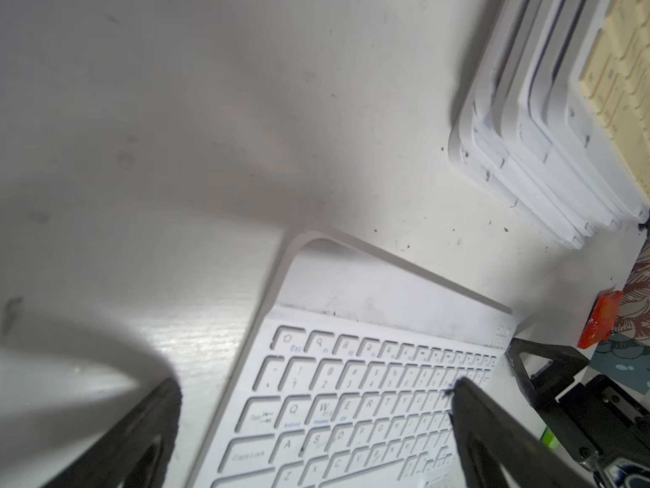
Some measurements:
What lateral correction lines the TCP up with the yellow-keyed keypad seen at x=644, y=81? right: 16.6 cm
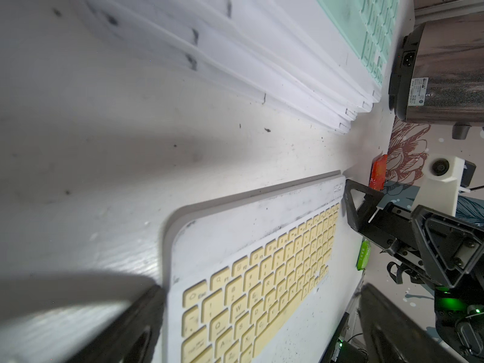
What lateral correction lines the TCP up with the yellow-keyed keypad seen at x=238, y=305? left: 1.5 cm
